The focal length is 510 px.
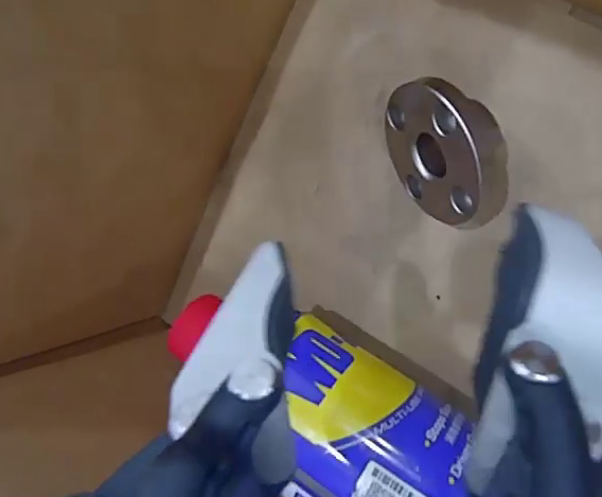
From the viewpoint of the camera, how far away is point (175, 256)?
10.37 inches

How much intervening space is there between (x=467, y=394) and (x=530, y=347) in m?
0.142

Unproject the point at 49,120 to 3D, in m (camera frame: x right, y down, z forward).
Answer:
(-0.078, -0.039, 0.165)

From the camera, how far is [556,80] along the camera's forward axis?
18.2 cm

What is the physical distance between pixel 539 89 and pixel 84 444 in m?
0.217

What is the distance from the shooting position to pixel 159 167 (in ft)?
0.715

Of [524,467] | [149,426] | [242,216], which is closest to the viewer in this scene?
[524,467]

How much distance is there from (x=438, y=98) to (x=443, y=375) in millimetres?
119

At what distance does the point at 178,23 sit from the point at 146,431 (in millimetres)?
156

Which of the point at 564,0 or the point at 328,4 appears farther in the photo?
the point at 328,4

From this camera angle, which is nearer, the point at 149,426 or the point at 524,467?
the point at 524,467

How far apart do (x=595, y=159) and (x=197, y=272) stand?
0.198 meters

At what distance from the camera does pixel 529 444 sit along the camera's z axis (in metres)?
0.071

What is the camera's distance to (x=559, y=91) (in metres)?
0.182

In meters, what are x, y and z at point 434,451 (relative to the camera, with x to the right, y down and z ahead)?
(0.045, 0.072, 0.170)

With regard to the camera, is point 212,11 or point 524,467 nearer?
point 524,467

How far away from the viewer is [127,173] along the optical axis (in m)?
0.205

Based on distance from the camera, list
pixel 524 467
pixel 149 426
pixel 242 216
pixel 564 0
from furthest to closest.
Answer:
pixel 242 216 > pixel 149 426 > pixel 564 0 > pixel 524 467

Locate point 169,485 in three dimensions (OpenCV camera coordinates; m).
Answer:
(-0.019, 0.034, 0.074)

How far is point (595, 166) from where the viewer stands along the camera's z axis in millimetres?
178

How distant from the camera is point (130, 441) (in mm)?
203

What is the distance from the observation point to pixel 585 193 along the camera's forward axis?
18.1cm

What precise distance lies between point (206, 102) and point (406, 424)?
15.1 centimetres
